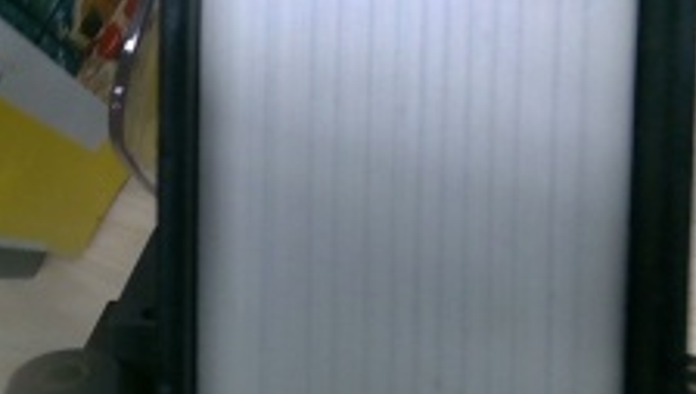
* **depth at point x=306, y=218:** 2.4 in
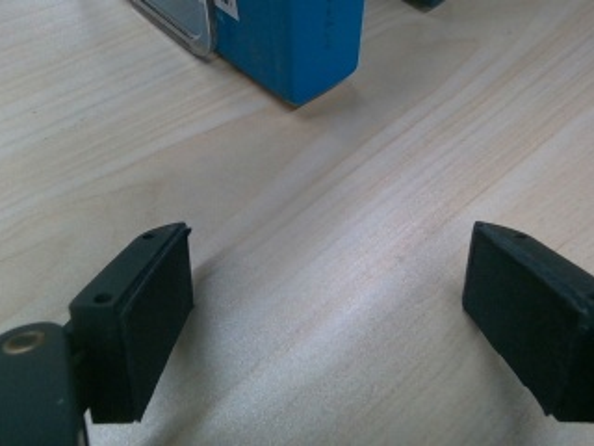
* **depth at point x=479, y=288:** 3.4 in
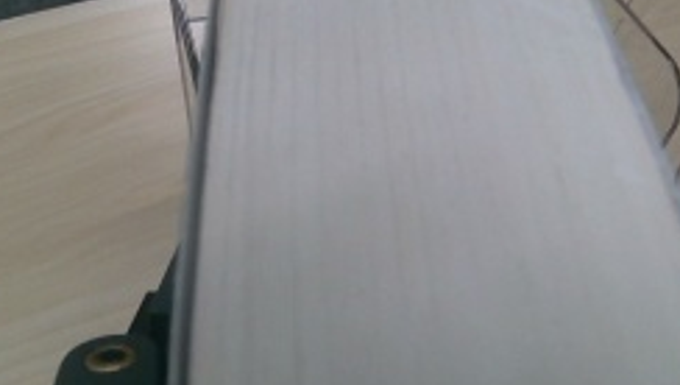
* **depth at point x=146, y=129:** 13.8 in
